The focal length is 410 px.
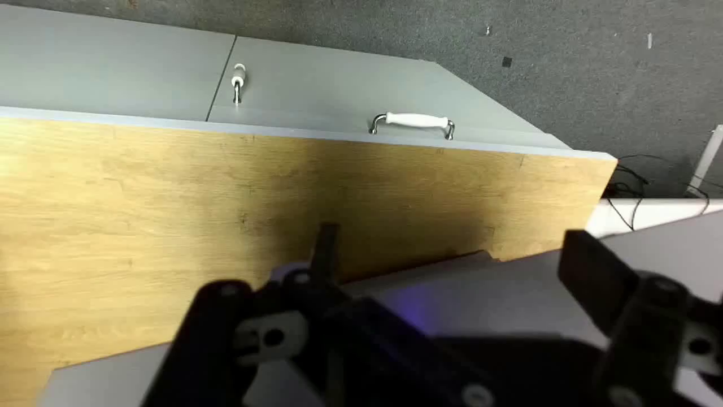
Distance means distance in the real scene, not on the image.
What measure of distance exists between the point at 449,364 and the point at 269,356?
60 mm

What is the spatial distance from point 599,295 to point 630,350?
53 millimetres

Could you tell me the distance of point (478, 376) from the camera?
3.15 inches

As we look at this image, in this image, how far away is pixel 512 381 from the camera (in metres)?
0.085

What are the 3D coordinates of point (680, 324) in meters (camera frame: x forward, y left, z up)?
(0.093, -0.071, -0.027)

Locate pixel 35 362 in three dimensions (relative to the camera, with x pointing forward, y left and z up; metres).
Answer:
(0.592, 0.468, -0.223)

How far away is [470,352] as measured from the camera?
0.307ft

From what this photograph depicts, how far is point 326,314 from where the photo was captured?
9.7 centimetres

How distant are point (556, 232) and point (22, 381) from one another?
837 millimetres

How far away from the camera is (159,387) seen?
0.082m

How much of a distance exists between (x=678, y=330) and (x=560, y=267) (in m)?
0.072

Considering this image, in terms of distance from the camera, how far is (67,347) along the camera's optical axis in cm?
59.2

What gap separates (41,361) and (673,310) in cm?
75.5

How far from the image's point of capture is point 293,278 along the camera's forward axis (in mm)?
120

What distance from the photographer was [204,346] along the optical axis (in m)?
0.093

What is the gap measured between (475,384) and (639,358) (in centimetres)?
3.4

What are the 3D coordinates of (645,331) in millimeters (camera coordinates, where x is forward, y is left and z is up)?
(89, -61, -27)

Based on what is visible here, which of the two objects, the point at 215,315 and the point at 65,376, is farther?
the point at 65,376

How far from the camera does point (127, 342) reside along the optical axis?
0.609 metres
